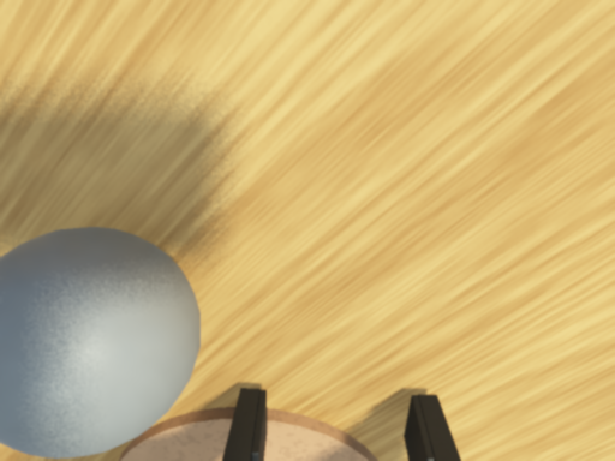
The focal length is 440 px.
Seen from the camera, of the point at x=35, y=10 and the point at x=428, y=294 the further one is the point at x=428, y=294.
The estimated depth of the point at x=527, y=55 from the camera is eight centimetres.
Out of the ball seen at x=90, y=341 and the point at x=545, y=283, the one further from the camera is the point at x=545, y=283.
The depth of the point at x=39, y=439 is seven centimetres.
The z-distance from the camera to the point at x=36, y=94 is eight centimetres.
